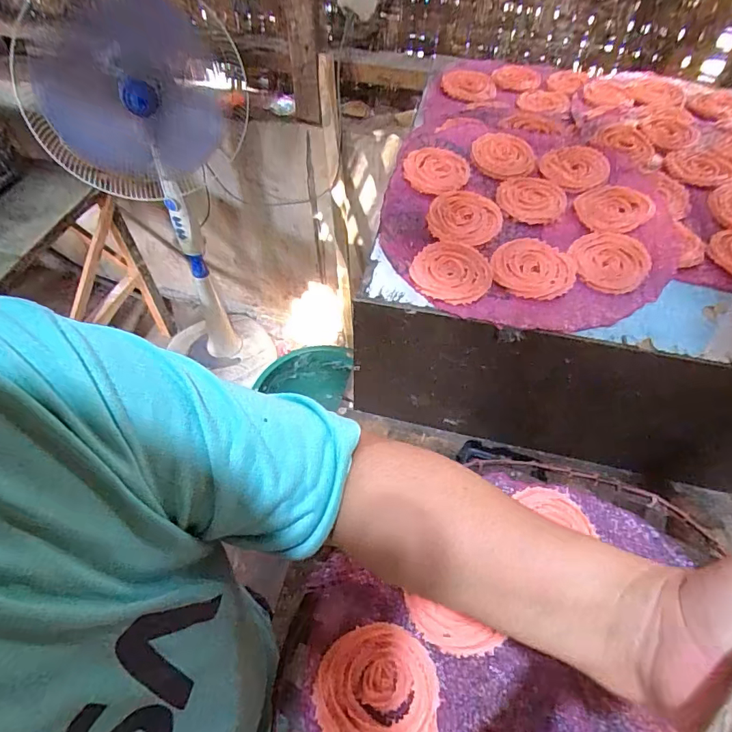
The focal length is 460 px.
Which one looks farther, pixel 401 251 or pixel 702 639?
pixel 401 251

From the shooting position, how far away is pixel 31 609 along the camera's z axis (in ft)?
0.566

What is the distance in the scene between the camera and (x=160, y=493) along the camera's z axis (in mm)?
217

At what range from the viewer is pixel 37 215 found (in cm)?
109.2

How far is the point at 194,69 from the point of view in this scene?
1.198m

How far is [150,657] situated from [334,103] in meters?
1.111

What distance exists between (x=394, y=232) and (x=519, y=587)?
0.422 metres

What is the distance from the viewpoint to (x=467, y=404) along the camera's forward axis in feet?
1.963

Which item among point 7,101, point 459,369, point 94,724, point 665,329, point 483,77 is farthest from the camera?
point 7,101

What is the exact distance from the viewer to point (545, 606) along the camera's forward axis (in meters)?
0.211

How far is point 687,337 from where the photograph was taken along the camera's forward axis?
1.530ft

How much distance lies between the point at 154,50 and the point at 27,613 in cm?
139.5

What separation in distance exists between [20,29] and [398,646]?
158.9cm

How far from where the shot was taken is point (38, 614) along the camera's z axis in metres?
0.175

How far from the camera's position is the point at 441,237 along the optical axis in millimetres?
533

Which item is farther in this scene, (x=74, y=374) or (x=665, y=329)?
(x=665, y=329)

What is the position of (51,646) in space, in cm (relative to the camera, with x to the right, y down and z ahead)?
(-12.8, 11.4, 18.0)

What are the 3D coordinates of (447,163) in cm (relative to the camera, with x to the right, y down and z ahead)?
(10.3, -25.8, 59.9)

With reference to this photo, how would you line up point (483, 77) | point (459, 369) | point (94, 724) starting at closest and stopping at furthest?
point (94, 724) < point (459, 369) < point (483, 77)

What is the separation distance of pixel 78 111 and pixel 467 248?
1232 mm

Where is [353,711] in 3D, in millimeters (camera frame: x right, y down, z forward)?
(-9, 228, 299)

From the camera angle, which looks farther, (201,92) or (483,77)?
(201,92)

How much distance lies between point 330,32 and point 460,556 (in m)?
1.208
